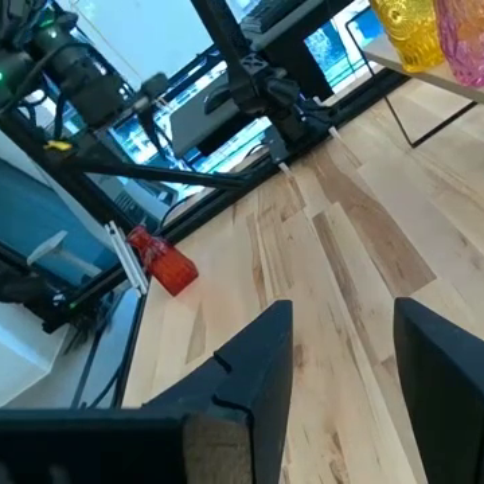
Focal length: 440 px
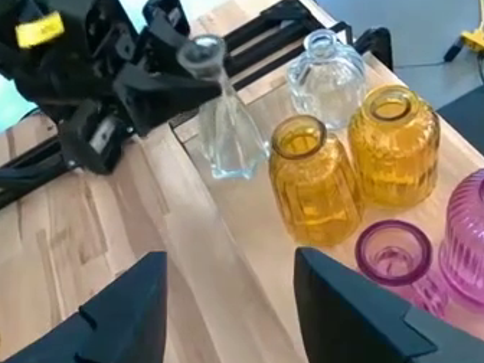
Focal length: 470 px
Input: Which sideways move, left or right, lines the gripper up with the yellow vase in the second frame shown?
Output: right
